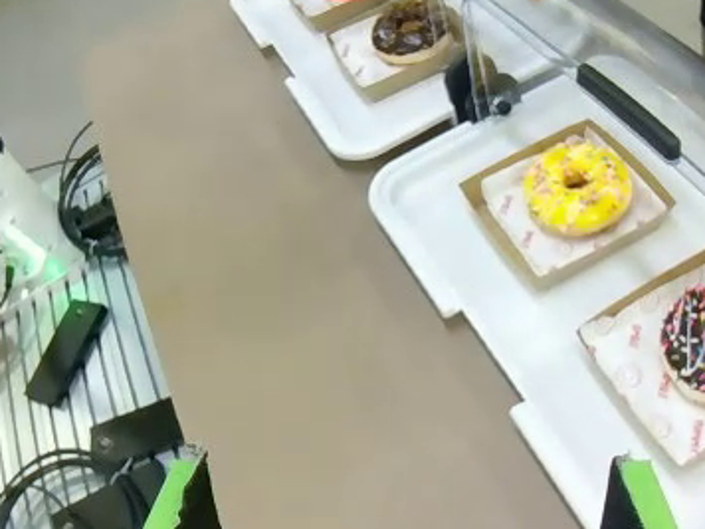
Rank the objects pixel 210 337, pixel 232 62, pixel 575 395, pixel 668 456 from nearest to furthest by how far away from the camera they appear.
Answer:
pixel 668 456 < pixel 575 395 < pixel 210 337 < pixel 232 62

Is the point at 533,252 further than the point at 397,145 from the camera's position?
No

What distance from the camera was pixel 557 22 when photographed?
498 mm

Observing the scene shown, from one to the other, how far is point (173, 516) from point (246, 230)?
0.605 m

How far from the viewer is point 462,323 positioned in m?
0.581

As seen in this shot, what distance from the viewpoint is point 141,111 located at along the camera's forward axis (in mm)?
918

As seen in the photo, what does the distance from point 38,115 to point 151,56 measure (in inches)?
80.66

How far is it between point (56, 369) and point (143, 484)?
0.227 m

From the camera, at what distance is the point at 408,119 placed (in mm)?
732

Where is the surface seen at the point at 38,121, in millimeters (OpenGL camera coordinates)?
(-1289, 587, -2729)

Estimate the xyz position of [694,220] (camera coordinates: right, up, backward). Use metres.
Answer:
(0.290, 0.038, -0.565)

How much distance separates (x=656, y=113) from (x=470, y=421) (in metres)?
0.262

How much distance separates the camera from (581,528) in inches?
17.93

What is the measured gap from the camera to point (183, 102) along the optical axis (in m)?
0.900

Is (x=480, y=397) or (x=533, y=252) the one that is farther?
(x=533, y=252)

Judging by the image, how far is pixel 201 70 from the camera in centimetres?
93.2

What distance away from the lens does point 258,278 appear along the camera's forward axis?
67.7cm

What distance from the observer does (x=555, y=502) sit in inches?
18.58

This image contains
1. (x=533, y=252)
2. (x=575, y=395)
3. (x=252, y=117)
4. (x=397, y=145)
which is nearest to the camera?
(x=575, y=395)

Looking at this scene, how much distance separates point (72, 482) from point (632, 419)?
2.007ft

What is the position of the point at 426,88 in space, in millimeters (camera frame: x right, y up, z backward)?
(78, 188, -750)

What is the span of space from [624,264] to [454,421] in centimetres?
19.0

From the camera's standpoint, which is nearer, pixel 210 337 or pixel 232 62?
pixel 210 337
